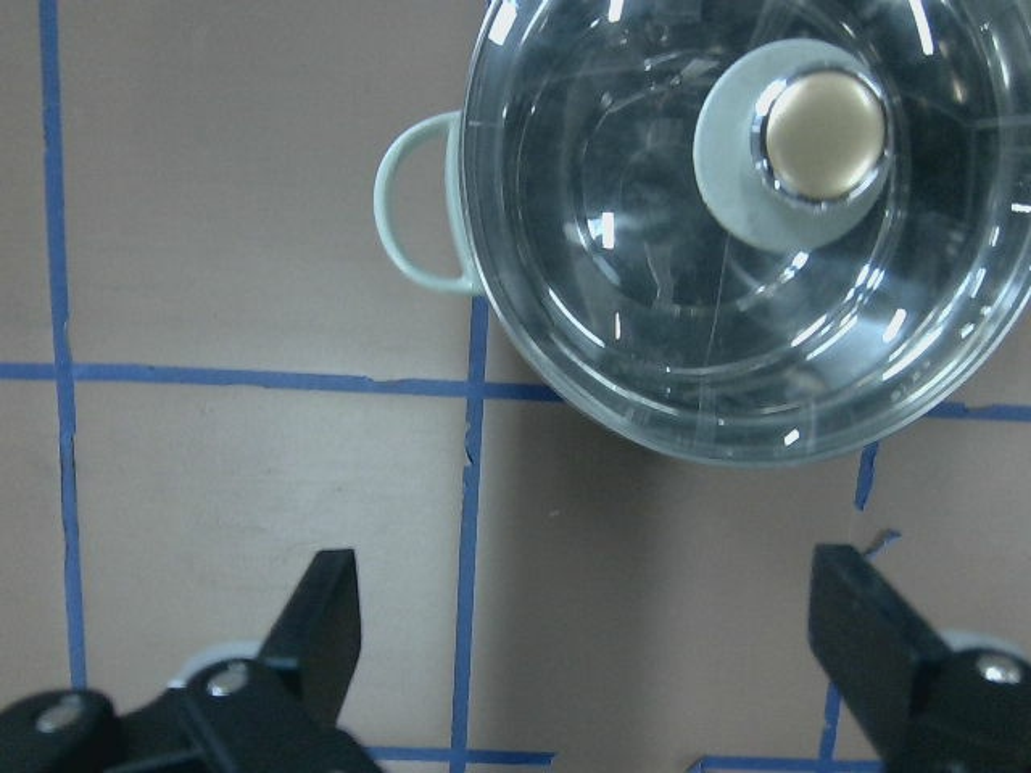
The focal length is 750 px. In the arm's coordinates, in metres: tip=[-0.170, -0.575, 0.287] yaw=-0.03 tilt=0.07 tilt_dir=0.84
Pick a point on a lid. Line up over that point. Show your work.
Lid: at (749, 210)
Spot straight below the gripper: (538, 374)
Gap right in the picture ≈ 0.070 m
Gap up in the picture ≈ 0.081 m
Picture right, in the arm's axes = (cos(yaw), sin(yaw)) = (cos(-0.03), sin(-0.03)) = (1.000, -0.030)
Picture up, in the arm's axes = (-sin(yaw), cos(yaw)) = (0.030, 1.000)
Move = gap right × picture right + gap up × picture up = 0.070 × (1.000, -0.030) + 0.081 × (0.030, 1.000) = (0.072, 0.079) m
Goal = tip + move = (-0.170, -0.575) + (0.072, 0.079) = (-0.098, -0.496) m
Length of the move = √(0.072² + 0.079²) = 0.107 m
Lined up before moving (within 0.02 m)? 0.107 ≥ 0.02, so no
